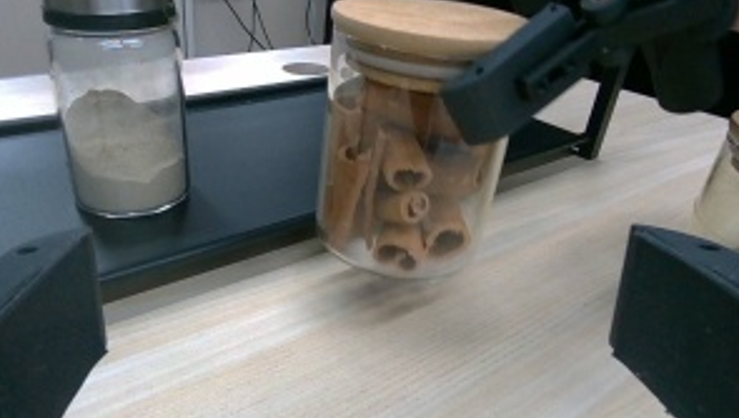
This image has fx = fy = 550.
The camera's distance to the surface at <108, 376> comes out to 189 mm.
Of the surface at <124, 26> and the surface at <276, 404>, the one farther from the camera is the surface at <124, 26>.
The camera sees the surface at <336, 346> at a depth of 219 mm.
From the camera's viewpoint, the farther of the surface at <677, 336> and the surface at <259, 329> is the surface at <259, 329>.
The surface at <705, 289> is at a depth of 78 mm.
